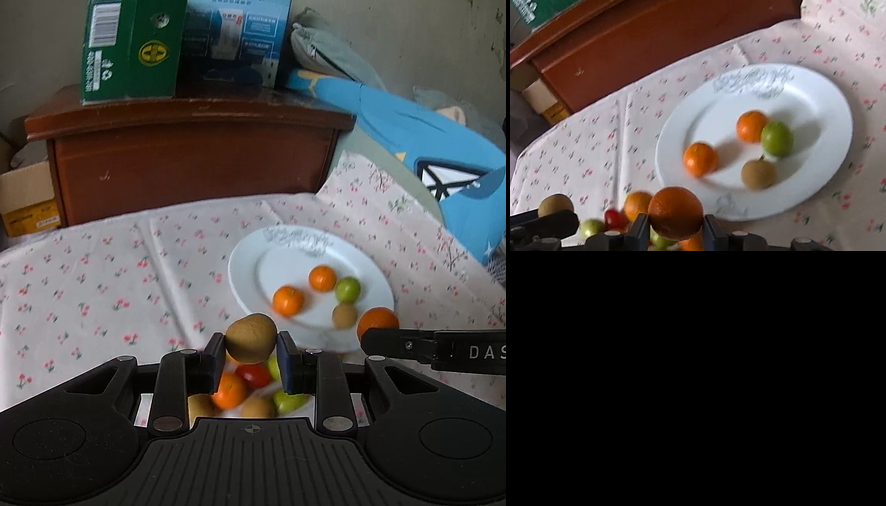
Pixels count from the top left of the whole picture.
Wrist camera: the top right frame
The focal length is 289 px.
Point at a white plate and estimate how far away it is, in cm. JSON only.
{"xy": [822, 94], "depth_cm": 26.8}
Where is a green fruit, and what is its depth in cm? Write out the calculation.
Position in the image: (777, 139)
Opposite edges: (774, 157), (780, 121)
Size in pixels = √((780 - 774)² + (157 - 121)²) = 36 px
Actual size ≈ 3.2 cm
Depth = focal length × actual size / size in pixels = 289 × 3.2 / 36 = 25.7 cm
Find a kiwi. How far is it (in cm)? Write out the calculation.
Position in the image: (758, 175)
Opposite edges: (757, 159), (760, 190)
Size in pixels = √((760 - 757)² + (190 - 159)²) = 31 px
Actual size ≈ 2.5 cm
Depth = focal length × actual size / size in pixels = 289 × 2.5 / 31 = 23.3 cm
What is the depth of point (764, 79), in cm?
32.2
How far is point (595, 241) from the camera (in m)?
0.091
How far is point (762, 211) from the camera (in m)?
0.218
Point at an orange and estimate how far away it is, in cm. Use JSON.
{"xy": [676, 217], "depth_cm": 14.0}
